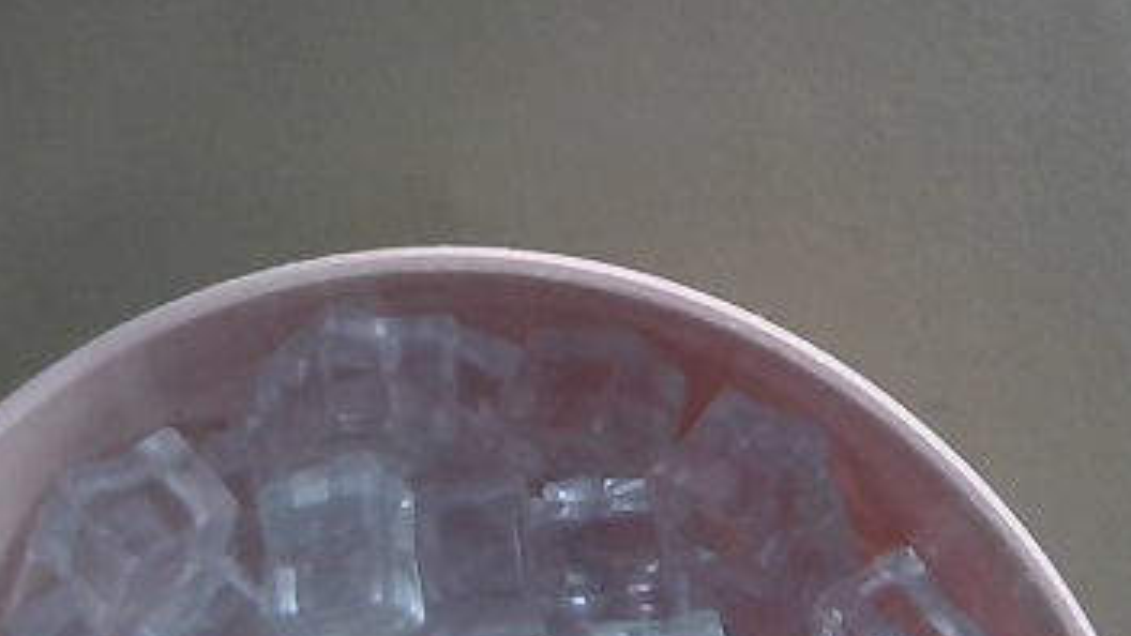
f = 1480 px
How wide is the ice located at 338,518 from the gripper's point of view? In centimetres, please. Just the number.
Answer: 2.5
